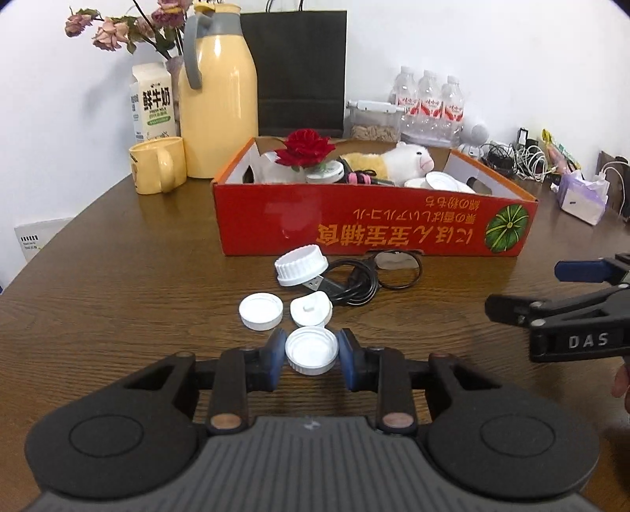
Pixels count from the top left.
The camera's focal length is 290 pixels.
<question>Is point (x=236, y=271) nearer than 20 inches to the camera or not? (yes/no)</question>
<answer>Yes.</answer>
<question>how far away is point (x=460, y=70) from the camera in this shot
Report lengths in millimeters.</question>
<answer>The camera is 564 millimeters from point (x=460, y=70).</answer>
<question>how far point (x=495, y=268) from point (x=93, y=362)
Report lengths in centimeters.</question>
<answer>~36.0 centimeters</answer>
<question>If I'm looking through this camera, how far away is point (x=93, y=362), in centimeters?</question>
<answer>Roughly 15.4 centimeters from the viewpoint.</answer>
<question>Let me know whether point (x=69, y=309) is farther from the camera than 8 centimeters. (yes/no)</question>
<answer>Yes.</answer>
